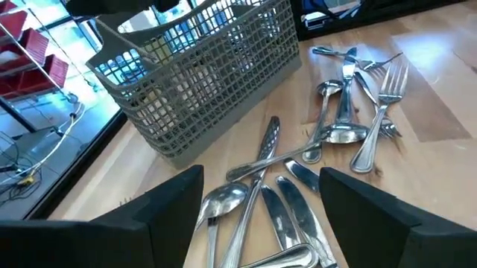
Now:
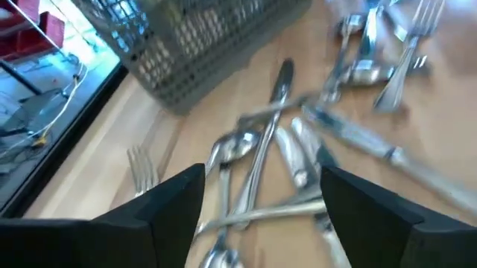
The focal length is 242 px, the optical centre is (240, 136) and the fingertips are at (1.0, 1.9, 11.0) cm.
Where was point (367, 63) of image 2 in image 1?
[343, 125]
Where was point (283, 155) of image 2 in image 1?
[268, 212]
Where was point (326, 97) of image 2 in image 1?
[308, 154]
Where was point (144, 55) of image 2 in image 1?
[144, 102]
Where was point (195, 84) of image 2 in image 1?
[195, 137]
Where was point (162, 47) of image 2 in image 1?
[162, 94]
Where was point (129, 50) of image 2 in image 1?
[129, 97]
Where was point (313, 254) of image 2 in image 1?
out of view
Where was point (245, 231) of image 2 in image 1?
out of view
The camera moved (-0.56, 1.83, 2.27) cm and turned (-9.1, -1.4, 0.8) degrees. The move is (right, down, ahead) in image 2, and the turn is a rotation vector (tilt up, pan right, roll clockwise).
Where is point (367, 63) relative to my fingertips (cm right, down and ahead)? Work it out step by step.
Same point in image 1: (343, 125)
Lens distortion: small
Corrected for the turn = (343, 125) rotated by (9.1, 1.4, -0.8) degrees = (352, 84)
Parallax in y = 84 − 63 = 21 px
Pixels from centre = 84 − 136 = -52 px
Depth = (focal length × move down − pixels from centre × move ahead) / parallax = (242 × 1.83 − (-52) × 2.27) / 21 = (442.86 − (-118.04)) / 21 = 560.9 / 21 = 26.7 cm
Right of the camera = (x − centre x) × depth / focal length = (367 − 240) × 26.7 / 242 = 14.0 cm
Down from the camera = (y − centre y) × depth / focal length = (63 − 136) × 26.7 / 242 = -8.1 cm
Offset = (right, down, depth) − fingertips = (14.0, -8.1, 26.7) − (1.0, 1.9, 11.0) = (13.0, -10.0, 15.7) cm
If I closed now, would that point be between the fingertips? no
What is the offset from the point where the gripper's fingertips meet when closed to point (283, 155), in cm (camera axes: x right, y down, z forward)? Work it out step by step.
Same point in image 1: (268, 212)
Lens distortion: small
Corrected for the turn = (268, 212) rotated by (9.1, 1.4, -0.8) degrees = (274, 171)
Parallax in y = 171 − 155 = 16 px
Pixels from centre = 171 − 136 = 35 px
Depth = (focal length × move down − pixels from centre × move ahead) / parallax = (242 × 1.83 − 35 × 2.27) / 16 = (442.86 − 79.45) / 16 = 363.41 / 16 = 22.7 cm
Right of the camera = (x − centre x) × depth / focal length = (283 − 240) × 22.7 / 242 = 4.0 cm
Down from the camera = (y − centre y) × depth / focal length = (155 − 136) × 22.7 / 242 = 1.8 cm
Offset = (right, down, depth) − fingertips = (4.0, 1.8, 22.7) − (1.0, 1.9, 11.0) = (3.0, -0.1, 11.7) cm
If I closed now, would that point be between the fingertips? no
